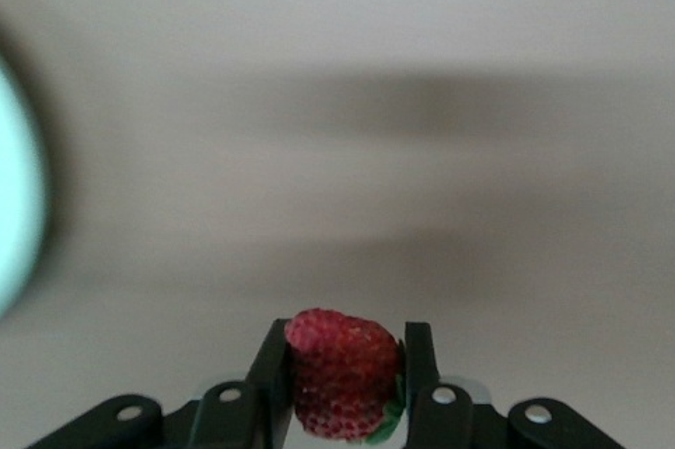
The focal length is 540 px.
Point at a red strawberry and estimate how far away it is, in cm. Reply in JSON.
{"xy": [346, 357], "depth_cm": 13.7}
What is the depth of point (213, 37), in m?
0.242
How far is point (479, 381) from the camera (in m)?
0.281
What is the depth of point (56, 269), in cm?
27.5
